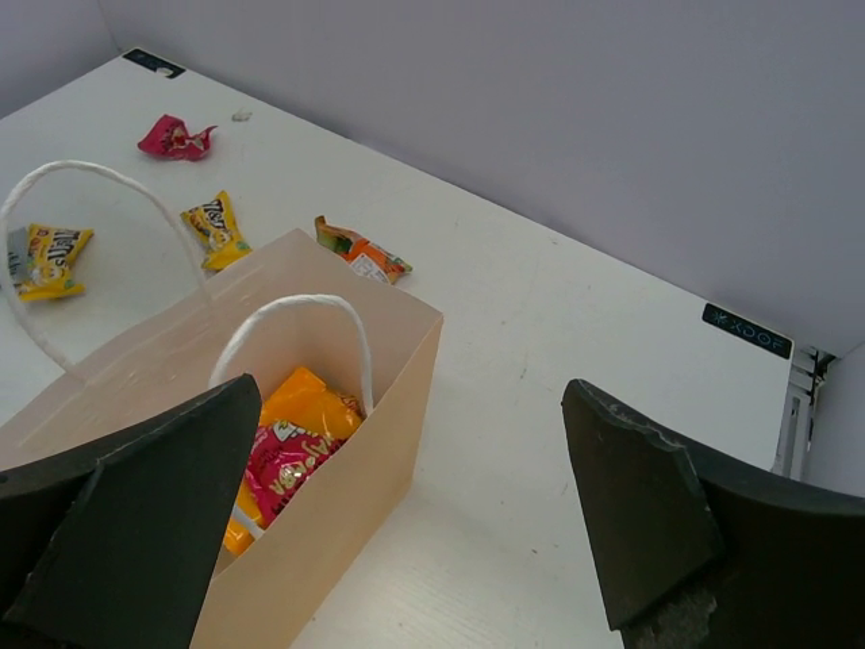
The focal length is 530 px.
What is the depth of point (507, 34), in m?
0.580
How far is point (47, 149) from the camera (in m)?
0.729
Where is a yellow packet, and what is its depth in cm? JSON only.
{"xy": [56, 249], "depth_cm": 59.0}
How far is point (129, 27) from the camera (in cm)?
86.9
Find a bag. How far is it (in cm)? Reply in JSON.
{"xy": [265, 594], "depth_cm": 27.7}
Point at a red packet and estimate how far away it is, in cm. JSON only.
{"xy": [169, 141], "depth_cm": 73.8}
